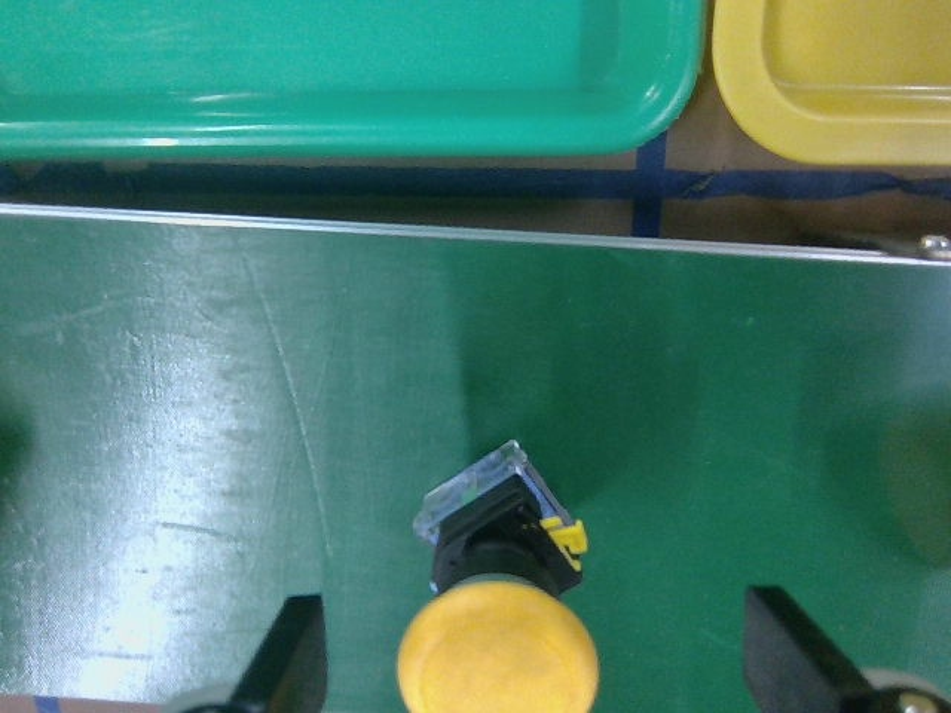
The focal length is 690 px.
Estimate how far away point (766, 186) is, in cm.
24.0
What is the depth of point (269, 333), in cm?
18.5
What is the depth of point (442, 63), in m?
0.228
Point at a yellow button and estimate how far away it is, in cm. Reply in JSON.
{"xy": [497, 646], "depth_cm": 13.7}
